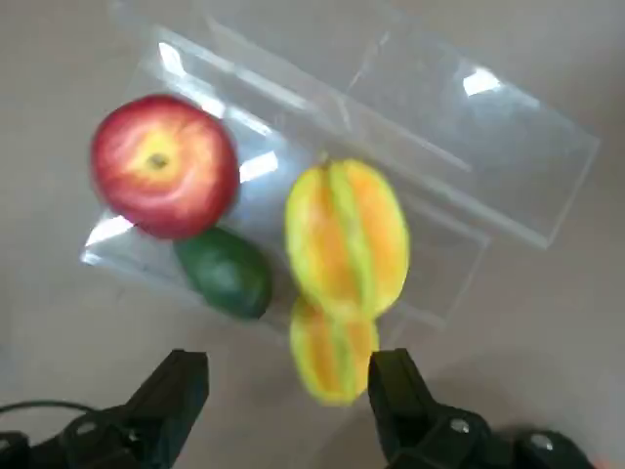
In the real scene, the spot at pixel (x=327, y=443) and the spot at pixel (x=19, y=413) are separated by 29.6 cm, point to point.
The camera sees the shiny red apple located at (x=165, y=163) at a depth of 19.2 cm.
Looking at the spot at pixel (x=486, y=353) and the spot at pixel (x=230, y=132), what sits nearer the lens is the spot at pixel (x=230, y=132).
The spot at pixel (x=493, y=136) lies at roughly 38.8 cm from the camera.
